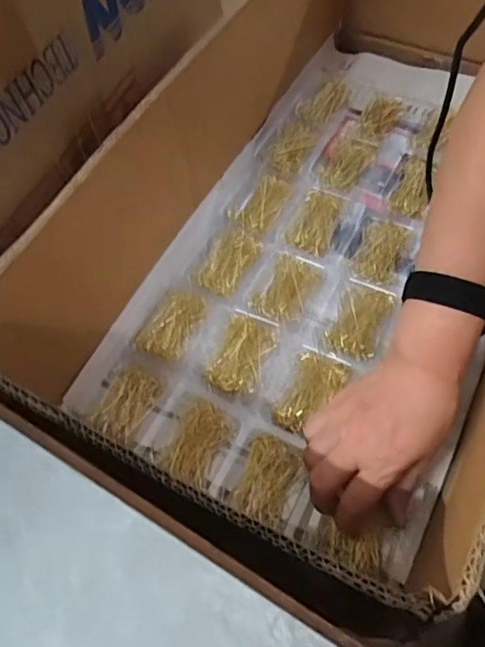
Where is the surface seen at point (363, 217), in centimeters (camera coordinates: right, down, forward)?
(13.0, -11.4, 58.1)

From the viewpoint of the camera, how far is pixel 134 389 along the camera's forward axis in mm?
501

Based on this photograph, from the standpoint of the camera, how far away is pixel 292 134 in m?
0.631

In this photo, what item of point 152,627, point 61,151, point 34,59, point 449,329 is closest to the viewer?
point 152,627

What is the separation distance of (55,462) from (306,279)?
0.366 m

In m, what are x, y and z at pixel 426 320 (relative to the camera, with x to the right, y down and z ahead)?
(0.128, -0.003, 0.376)

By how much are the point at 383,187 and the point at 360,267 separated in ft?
0.381

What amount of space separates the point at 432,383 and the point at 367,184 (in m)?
0.287

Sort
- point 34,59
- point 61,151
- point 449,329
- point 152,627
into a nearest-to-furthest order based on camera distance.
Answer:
point 152,627
point 449,329
point 34,59
point 61,151

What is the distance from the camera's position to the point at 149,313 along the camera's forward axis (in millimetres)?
541

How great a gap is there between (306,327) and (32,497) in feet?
1.120

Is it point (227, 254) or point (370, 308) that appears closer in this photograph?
point (370, 308)

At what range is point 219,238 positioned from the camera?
572mm

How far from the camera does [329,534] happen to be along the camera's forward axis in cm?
42.2

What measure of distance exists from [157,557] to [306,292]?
368mm

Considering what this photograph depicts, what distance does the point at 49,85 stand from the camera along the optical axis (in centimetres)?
49.6

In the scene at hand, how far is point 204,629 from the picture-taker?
7.50 inches

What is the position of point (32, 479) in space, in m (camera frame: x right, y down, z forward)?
(-0.078, 0.058, 0.220)

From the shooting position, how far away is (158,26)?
61.3 cm

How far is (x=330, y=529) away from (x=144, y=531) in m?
0.250

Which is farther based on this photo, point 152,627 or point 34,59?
point 34,59

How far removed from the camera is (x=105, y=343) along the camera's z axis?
0.516 meters

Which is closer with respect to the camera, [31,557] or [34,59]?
[31,557]
